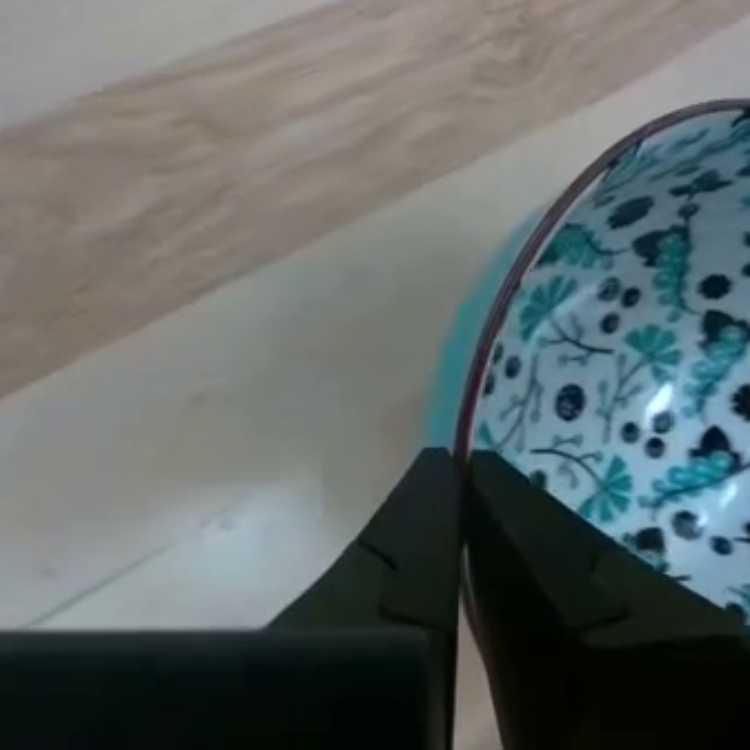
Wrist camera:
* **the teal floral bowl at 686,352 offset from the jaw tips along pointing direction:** 68 mm
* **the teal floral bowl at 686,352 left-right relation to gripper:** right
